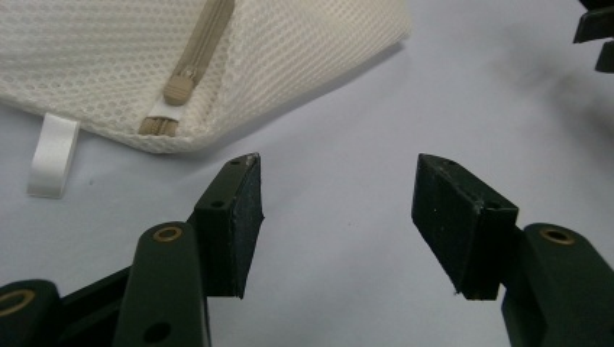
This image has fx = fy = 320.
> Is the surface at <209, 74> at a shallower depth than the surface at <453, 155>?
Yes.
> What's the camera depth reading for the surface at <294, 247>? Roughly is fine. Reply in plain English.
That's 15 cm.
> How far is the surface at <109, 151> from me, looking through this camera? Roughly is fine. Reply in plain English.
It's 13 cm away.
> The surface at <336, 35> or the surface at <558, 62>, which one's closer? Reply in plain English.
Closer: the surface at <336, 35>
> depth from camera for the surface at <406, 230>
Roughly is fine. Reply in plain English.
17 cm.
